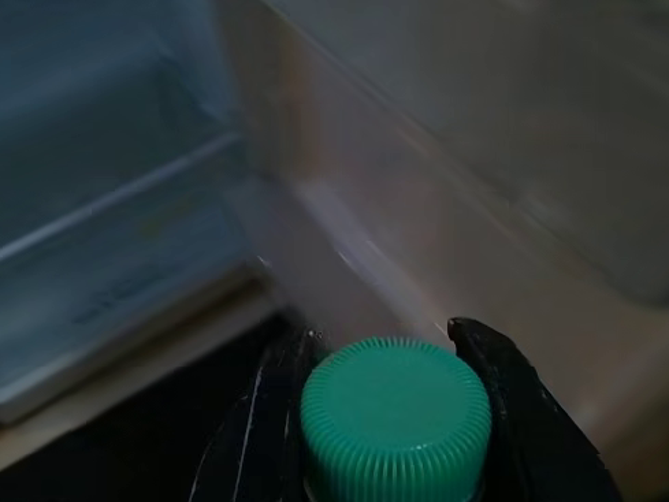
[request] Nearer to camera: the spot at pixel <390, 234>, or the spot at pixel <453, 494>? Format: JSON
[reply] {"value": "spot at pixel <453, 494>"}
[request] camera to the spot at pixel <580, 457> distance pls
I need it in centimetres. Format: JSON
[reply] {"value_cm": 6.8}
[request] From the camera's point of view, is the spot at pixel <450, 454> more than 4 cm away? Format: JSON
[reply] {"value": true}
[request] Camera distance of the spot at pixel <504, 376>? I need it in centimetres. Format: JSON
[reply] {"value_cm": 8.1}
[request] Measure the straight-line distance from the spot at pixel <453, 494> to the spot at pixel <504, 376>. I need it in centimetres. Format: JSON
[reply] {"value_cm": 1.9}
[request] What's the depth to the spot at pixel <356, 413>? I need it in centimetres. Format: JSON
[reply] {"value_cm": 7.4}
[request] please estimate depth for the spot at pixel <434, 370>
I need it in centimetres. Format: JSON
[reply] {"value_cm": 8.0}
